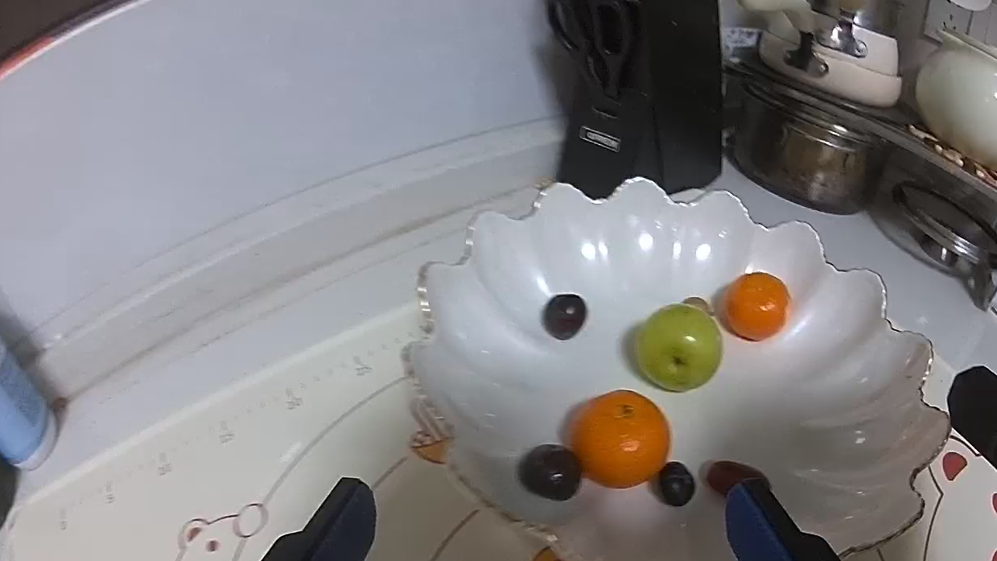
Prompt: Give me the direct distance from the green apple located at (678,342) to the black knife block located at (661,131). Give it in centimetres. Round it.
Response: 22 centimetres

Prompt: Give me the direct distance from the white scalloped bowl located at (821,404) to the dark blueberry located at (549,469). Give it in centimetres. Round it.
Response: 18 centimetres

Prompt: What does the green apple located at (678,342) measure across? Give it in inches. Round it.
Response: 2 inches

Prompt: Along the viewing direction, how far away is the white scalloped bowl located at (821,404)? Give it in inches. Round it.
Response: 11 inches

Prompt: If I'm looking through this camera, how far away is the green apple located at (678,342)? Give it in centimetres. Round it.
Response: 25 centimetres

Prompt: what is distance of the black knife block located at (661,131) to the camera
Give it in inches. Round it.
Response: 15 inches

